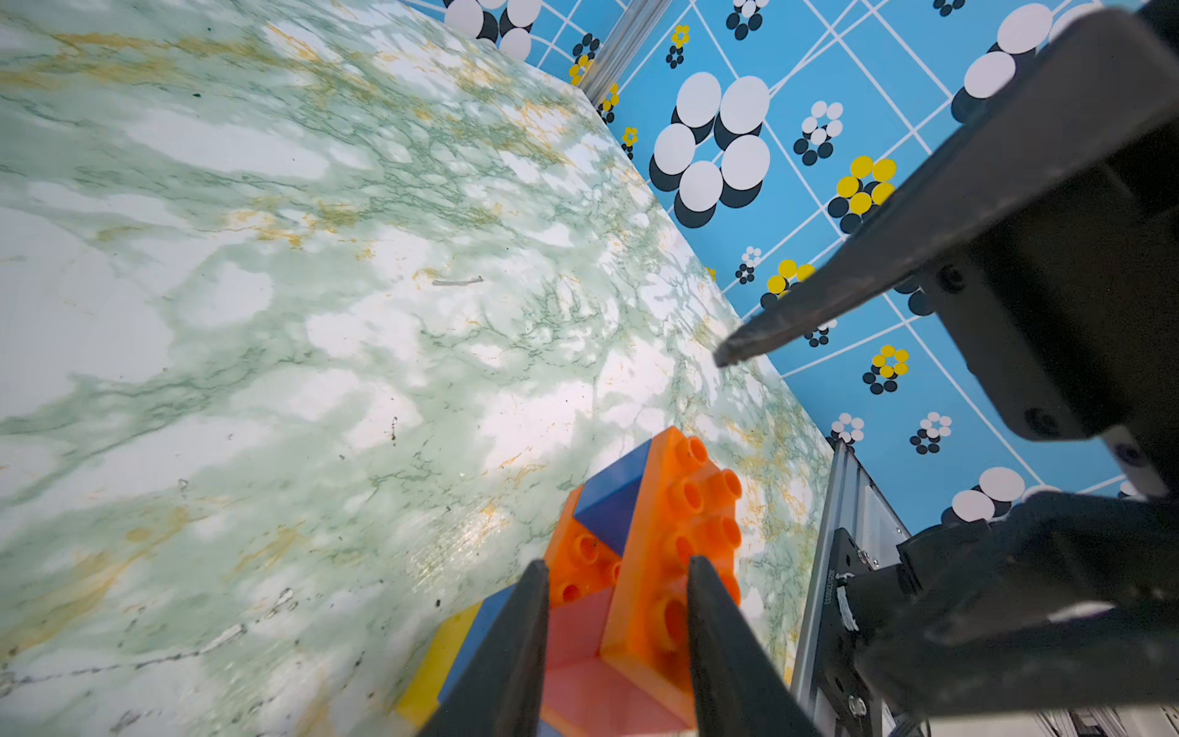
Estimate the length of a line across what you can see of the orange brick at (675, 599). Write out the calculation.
True size ≈ 5.8 cm
Endpoints: (651, 696), (710, 461)
Apparent size = √((710 − 651)² + (696 − 461)²) = 242 px
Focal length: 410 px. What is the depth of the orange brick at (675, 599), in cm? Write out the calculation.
Depth = focal length × true size ÷ apparent size = 410 × 5.8 ÷ 242 = 9.8 cm
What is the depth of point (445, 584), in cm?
18.8
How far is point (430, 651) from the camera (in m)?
0.17
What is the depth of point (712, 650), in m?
0.07
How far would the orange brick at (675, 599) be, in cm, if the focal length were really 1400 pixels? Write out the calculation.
Depth = focal length × true size ÷ apparent size = 1400 × 5.8 ÷ 242 = 33.6 cm
